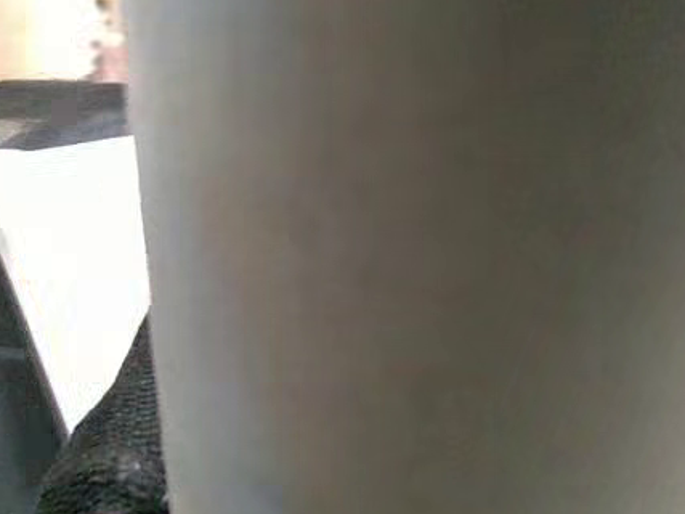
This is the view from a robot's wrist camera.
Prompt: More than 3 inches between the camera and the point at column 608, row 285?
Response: No

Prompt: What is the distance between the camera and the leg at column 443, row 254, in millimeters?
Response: 46

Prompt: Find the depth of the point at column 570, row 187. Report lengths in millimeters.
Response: 44

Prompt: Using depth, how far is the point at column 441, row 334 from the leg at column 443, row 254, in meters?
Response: 0.006

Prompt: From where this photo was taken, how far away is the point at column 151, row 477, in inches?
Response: 2.6

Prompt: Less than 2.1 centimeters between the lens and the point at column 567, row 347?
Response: No

